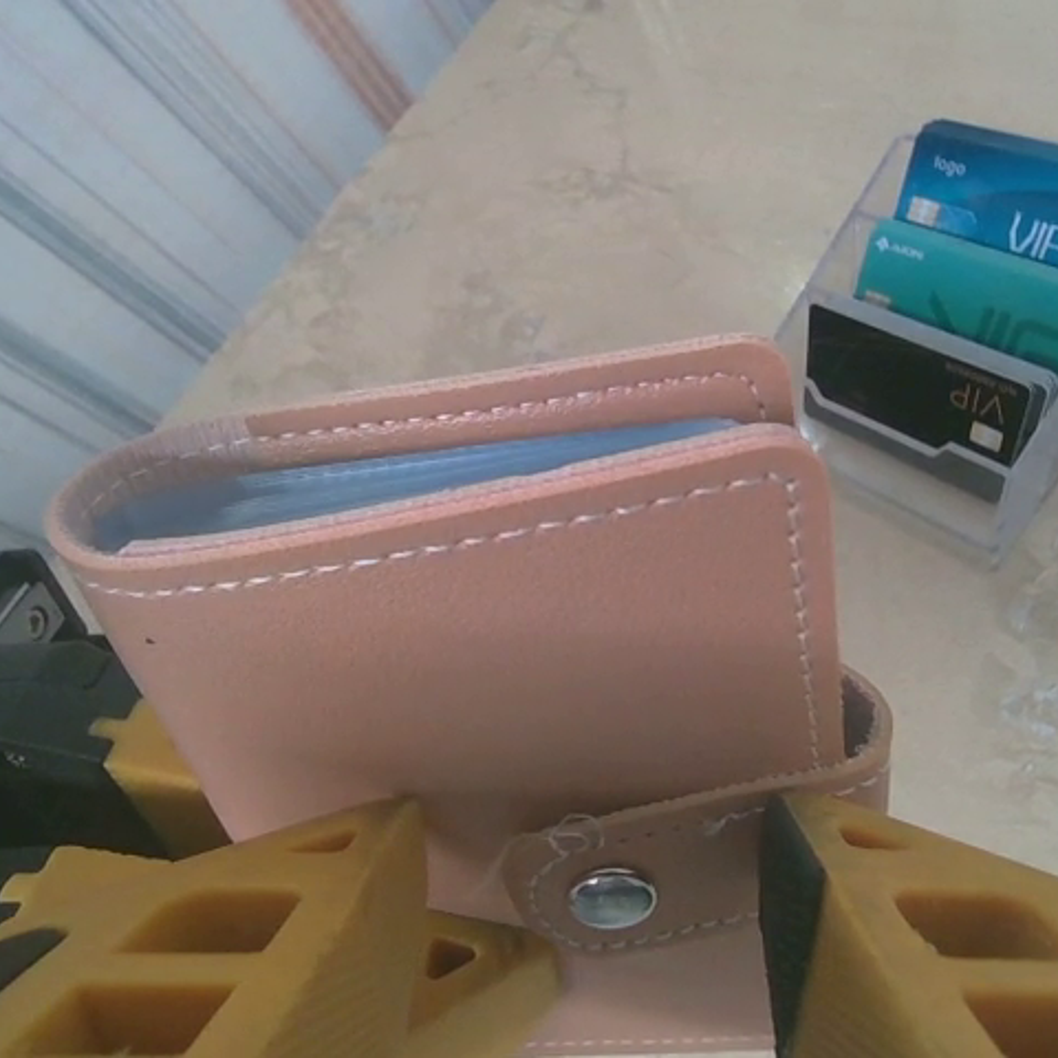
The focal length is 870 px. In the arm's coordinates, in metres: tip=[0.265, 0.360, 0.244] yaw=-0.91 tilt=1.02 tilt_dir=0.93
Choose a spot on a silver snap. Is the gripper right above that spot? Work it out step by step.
Silver snap: pixel (618, 895)
Going straight down, the gripper lands at: (598, 836)
Error right in the picture ≈ -0.001 m
Error up in the picture ≈ -0.006 m
Picture right, in the arm's axes = (cos(yaw), sin(yaw)) = (cos(-0.91), sin(-0.91)) = (0.614, -0.790)
Picture up, in the arm's axes = (-sin(yaw), cos(yaw)) = (0.790, 0.614)
Move = error right × picture right + error up × picture up = -0.001 × (0.614, -0.790) + (-0.006) × (0.790, 0.614) = (-0.005, -0.003) m
New position = tip + move = (0.265, 0.360) + (-0.005, -0.003) = (0.260, 0.357) m
Distance to move = √((-0.005)² + (-0.003)²) = 0.006 m
Lined up (within 0.02 m)? 0.006 < 0.02, so yes
